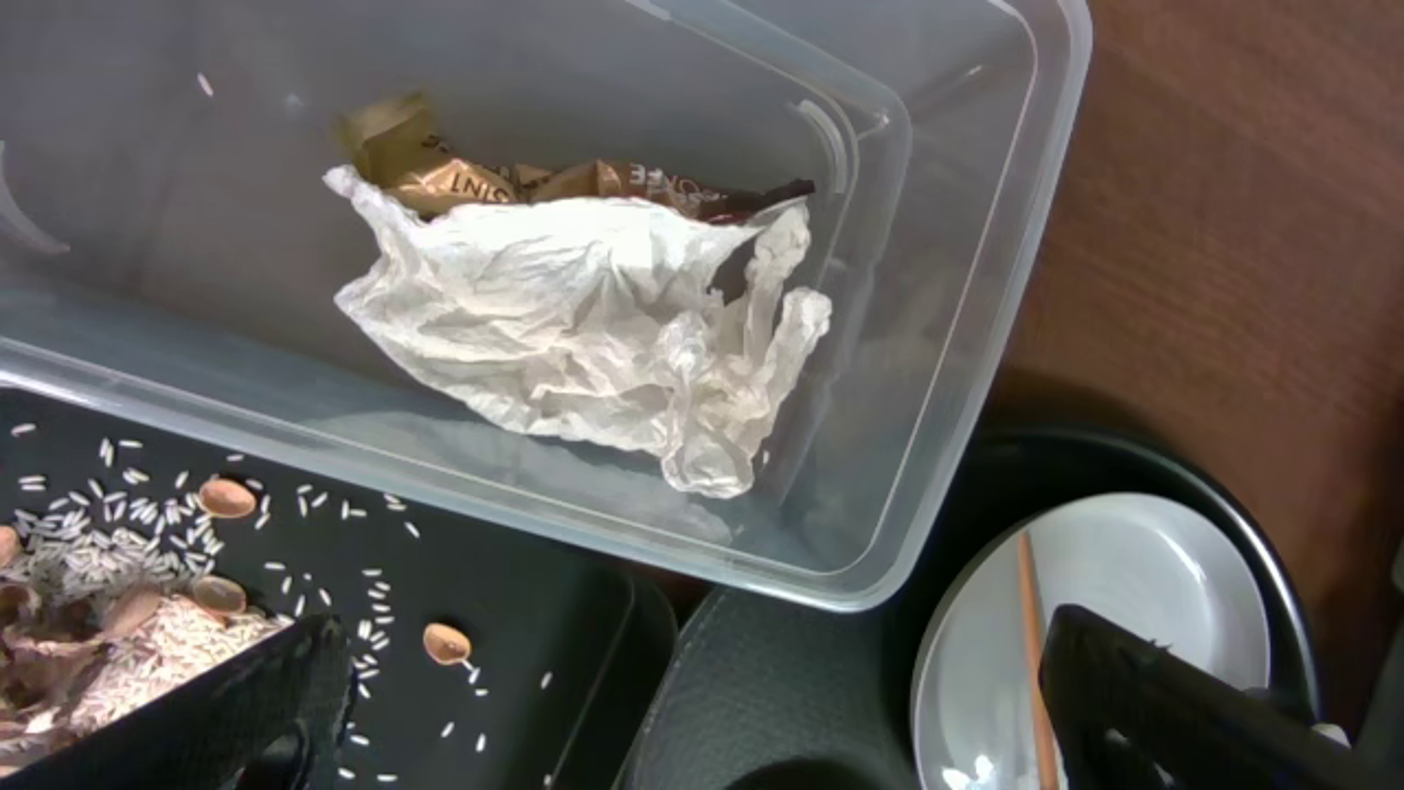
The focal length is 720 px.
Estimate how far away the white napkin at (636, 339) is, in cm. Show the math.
True size ≈ 15.8 cm
Edges: (351, 320), (810, 351)
Size in pixels = √((810 - 351)² + (351 - 320)²) = 460 px
Distance = focal length × true size / size in pixels = 720 × 15.8 / 460 = 24.7 cm
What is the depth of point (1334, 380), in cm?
36.6
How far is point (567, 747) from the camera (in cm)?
28.6
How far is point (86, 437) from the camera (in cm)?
23.7
